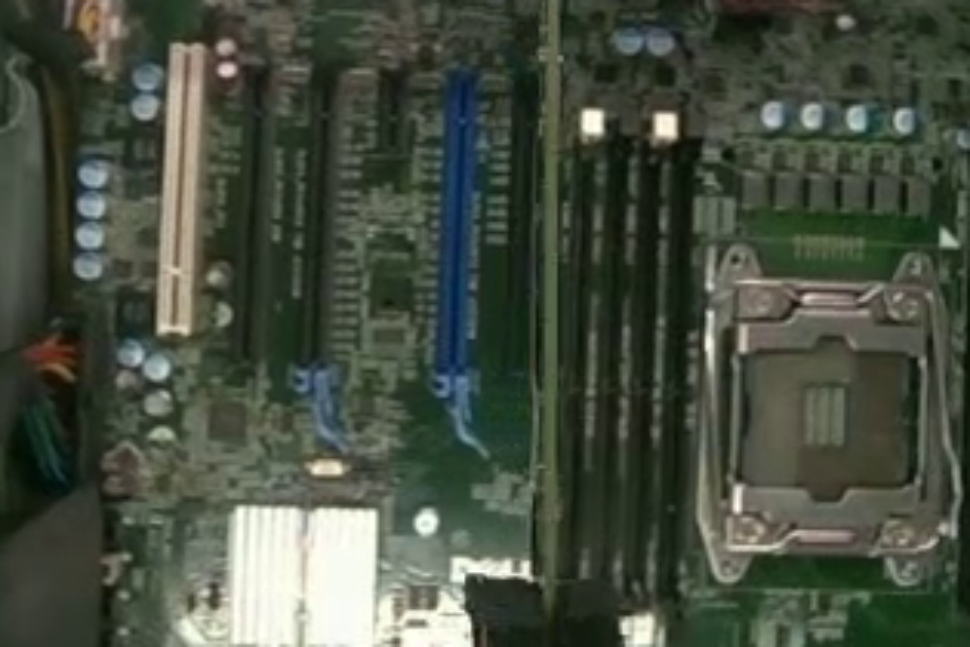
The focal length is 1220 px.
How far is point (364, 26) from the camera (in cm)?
37.4
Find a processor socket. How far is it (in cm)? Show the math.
Location: (829, 429)
Endpoints: (826, 281), (826, 553)
Size in pixels = 553 - 281 = 272 px
Physical size ≈ 8.3 cm
Distance = focal length × physical size / size in pixels = 1220 × 8.3 / 272 = 37.2 cm
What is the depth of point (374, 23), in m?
0.374
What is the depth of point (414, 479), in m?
0.369
